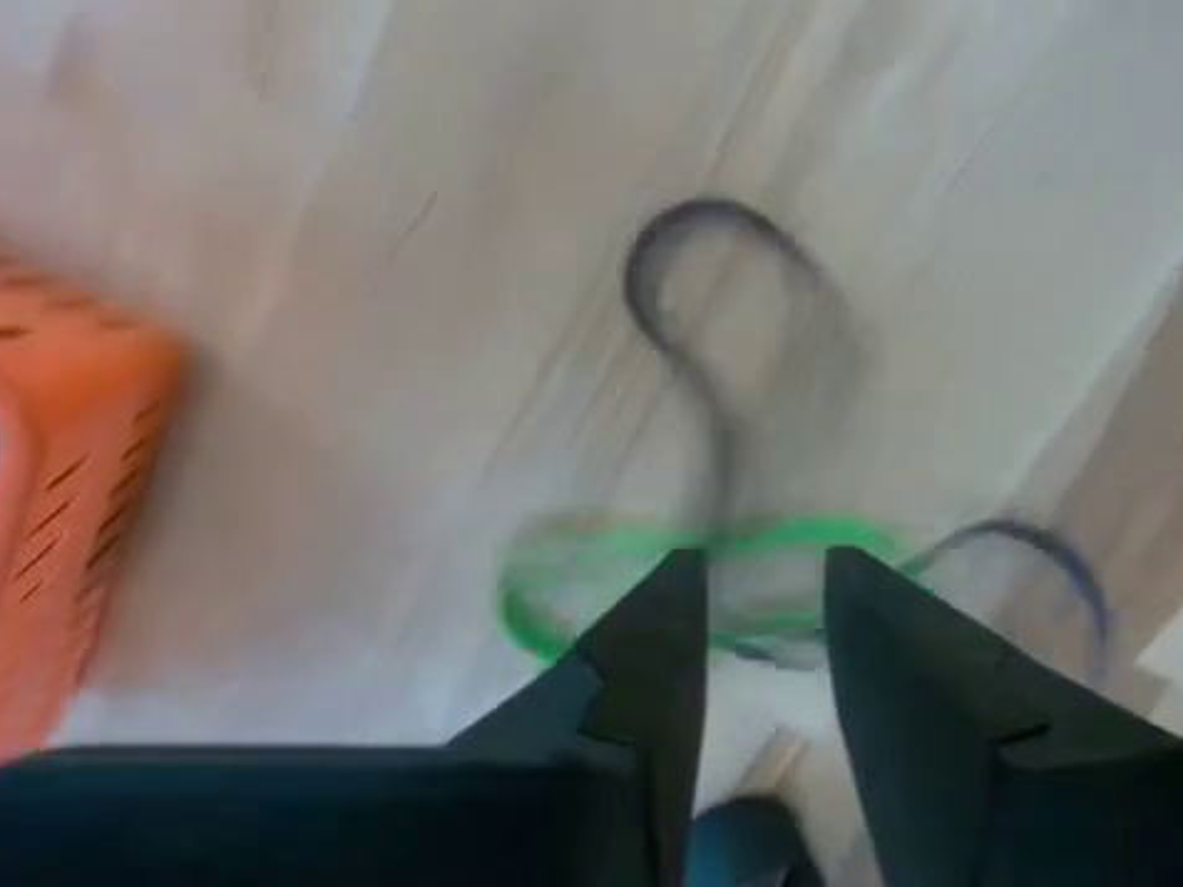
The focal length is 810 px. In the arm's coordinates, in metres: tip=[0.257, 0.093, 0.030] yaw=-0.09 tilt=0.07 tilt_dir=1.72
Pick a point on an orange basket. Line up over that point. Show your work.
Orange basket: at (26, 356)
Going straight down, the gripper lands at: (760, 486)
Gap right in the picture ≈ -0.094 m
Gap up in the picture ≈ 0.033 m
Picture right, in the arm's axes = (cos(yaw), sin(yaw)) = (cos(-0.09), sin(-0.09)) = (0.996, -0.090)
Picture up, in the arm's axes = (-sin(yaw), cos(yaw)) = (0.090, 0.996)
Move = gap right · picture right + gap up · picture up = -0.094 · (0.996, -0.090) + 0.033 · (0.090, 0.996) = (-0.091, 0.041) m
Target = tip + move = (0.257, 0.093) + (-0.091, 0.041) = (0.166, 0.134) m
Length of the move = √((-0.091)² + 0.041²) = 0.100 m
Already lined up (within 0.02 m)? 0.100 ≥ 0.02, so no
